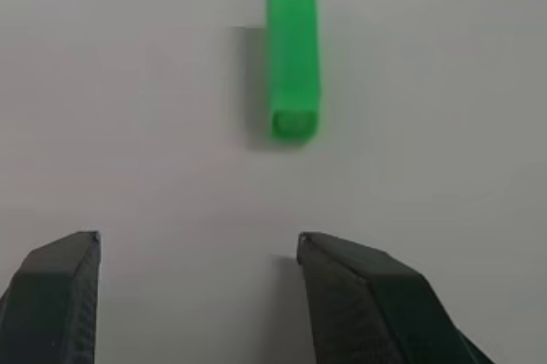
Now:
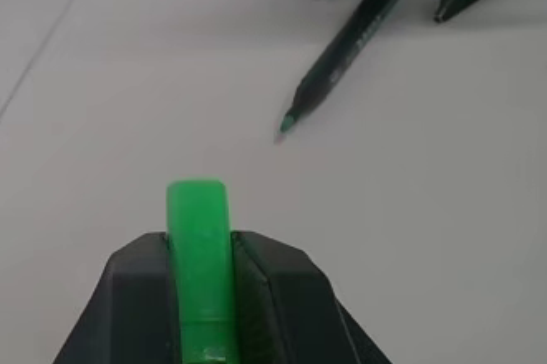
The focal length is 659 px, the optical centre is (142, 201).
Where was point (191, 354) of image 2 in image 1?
on the gripper
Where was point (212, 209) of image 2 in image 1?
moved
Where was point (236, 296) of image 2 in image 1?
on the gripper
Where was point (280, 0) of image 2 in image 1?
out of view
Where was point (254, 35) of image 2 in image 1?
out of view
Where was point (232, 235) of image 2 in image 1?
on the gripper
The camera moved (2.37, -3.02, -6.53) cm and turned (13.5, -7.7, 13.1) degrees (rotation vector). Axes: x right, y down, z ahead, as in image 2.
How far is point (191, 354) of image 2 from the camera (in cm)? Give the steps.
In image 1: it moves with the camera, so can't triangulate
Depth by eye ~ 8.7 cm
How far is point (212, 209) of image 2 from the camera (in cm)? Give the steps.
In image 1: it moved, so can't triangulate
Depth by eye ~ 9.7 cm
